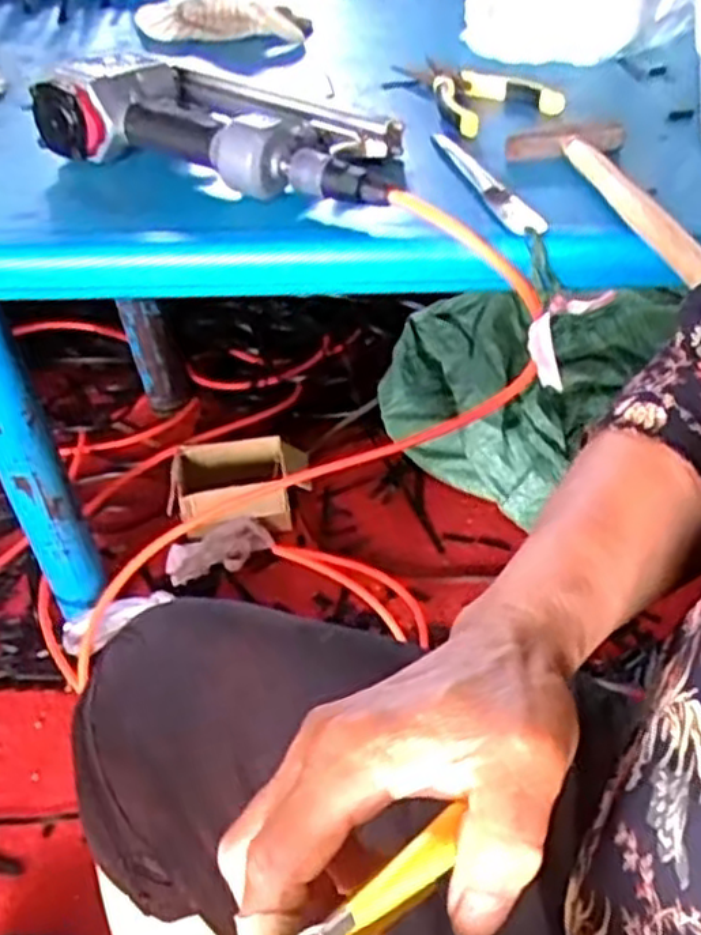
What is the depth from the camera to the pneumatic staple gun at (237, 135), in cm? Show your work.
Edge pixels: (31, 94), (402, 170)
Physical size across the view ≈ 28.5 cm
Size in the image = √((402 − 31)² + (170 − 94)²) = 379 px
Focal length ≈ 900 px
Distance from the camera = focal length × physical size / size in the image = 900 × 28.5 / 379 = 67.7 cm
